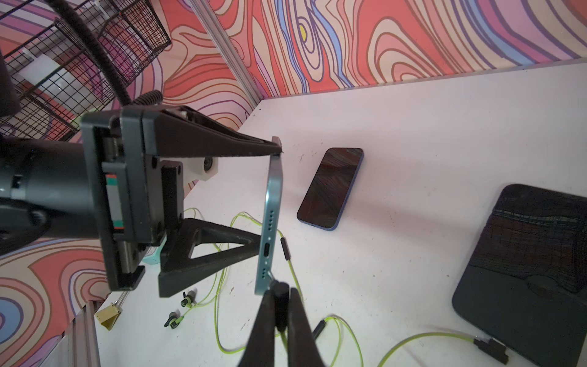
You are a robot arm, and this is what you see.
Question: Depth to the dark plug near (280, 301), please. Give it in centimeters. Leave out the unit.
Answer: 8.5

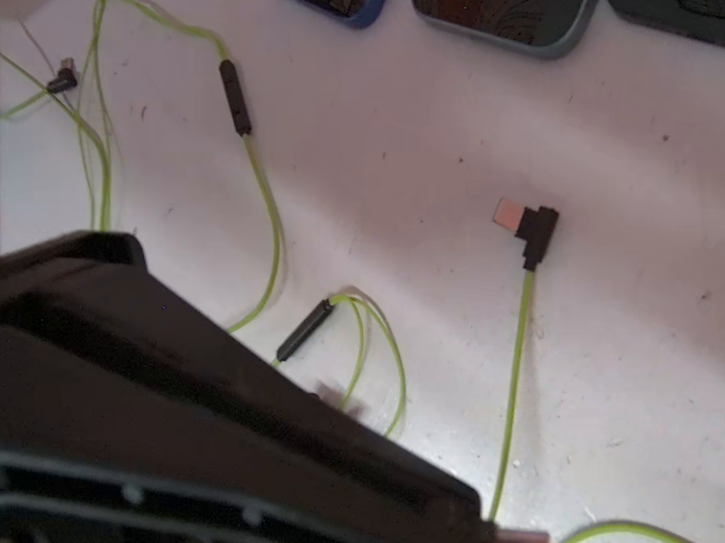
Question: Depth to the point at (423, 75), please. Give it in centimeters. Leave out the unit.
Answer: 22.2

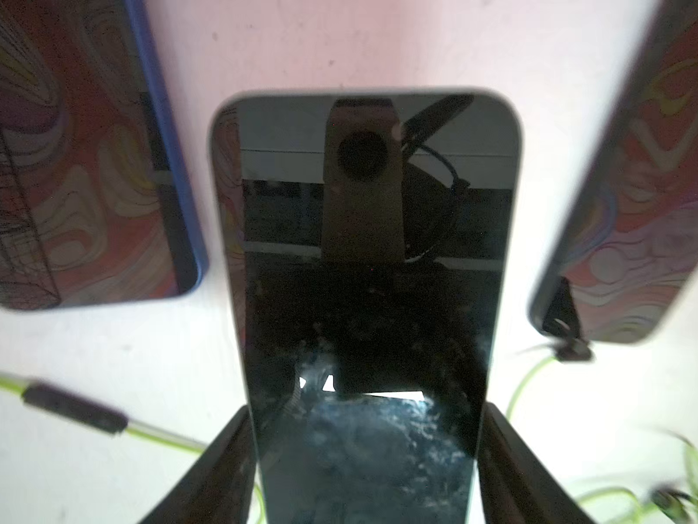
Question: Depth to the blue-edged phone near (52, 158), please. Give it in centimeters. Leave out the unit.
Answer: 8.9

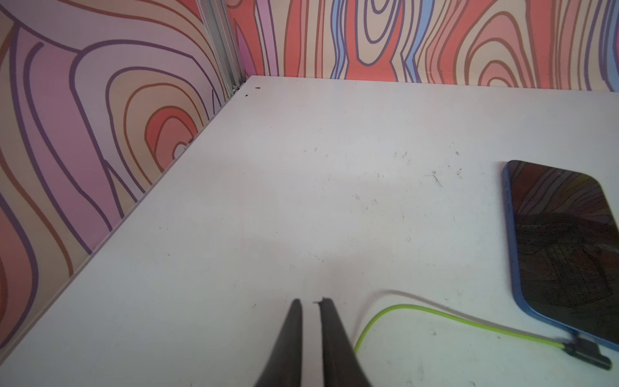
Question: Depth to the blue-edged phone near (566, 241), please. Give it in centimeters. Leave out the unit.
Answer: 17.0

